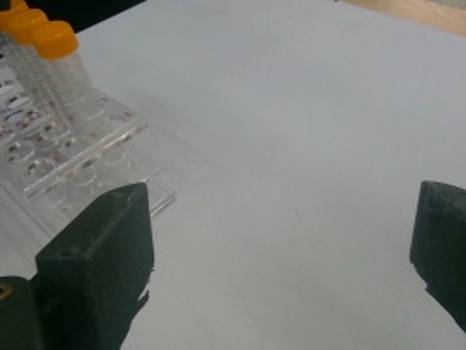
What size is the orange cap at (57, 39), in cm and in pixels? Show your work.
Actual size ~ 2.0 cm
Edge pixels: (35, 48), (72, 33)
Size in the image = sqrt((72 - 35)**2 + (48 - 33)**2) = 40 px
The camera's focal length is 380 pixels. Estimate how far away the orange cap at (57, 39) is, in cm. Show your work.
Distance = focal length * actual size / size in the image = 380 * 2.0 / 40 = 19.0 cm
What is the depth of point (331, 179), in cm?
27.9
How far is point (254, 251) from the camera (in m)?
0.24
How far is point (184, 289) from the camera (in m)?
0.23
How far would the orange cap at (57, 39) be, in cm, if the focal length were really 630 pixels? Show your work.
Distance = focal length * actual size / size in the image = 630 * 2.0 / 40 = 31.5 cm
